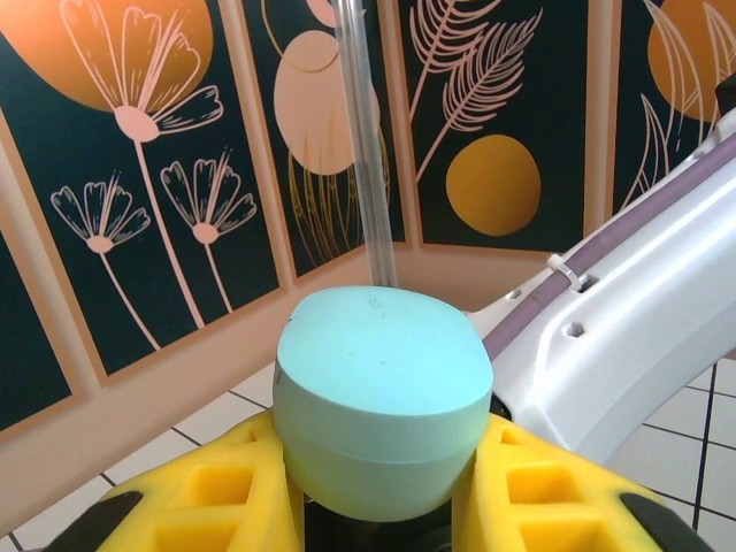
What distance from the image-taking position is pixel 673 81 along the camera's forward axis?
1.993 ft

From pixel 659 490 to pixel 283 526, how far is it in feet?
1.69

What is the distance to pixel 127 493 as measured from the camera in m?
0.06

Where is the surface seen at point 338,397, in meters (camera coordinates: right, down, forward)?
(-0.004, 0.018, 0.068)

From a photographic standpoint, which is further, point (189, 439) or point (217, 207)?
point (217, 207)

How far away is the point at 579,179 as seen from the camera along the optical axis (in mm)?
723

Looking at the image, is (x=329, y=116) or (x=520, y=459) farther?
(x=329, y=116)

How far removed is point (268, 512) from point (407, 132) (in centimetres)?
87.5

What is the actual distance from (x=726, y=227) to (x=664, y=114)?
1.972 ft

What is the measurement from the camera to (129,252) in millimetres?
591

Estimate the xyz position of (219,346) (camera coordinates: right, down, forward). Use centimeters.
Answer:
(-23.1, 10.7, 71.6)

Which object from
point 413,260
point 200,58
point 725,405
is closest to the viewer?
point 725,405

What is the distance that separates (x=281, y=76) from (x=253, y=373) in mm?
502

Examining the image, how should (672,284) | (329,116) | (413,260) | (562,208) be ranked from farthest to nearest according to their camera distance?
(413,260)
(329,116)
(562,208)
(672,284)

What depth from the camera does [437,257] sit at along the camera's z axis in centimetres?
93.4

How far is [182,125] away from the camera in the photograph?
0.63 m

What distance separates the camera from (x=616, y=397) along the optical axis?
146 millimetres

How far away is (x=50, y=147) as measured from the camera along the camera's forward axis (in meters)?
0.51

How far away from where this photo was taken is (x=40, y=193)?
19.95 inches

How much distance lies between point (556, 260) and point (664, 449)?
1.488 feet

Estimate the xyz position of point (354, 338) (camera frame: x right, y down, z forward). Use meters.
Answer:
(-0.002, 0.011, 0.080)

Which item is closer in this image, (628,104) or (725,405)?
(725,405)

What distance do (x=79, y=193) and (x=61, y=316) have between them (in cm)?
14.8
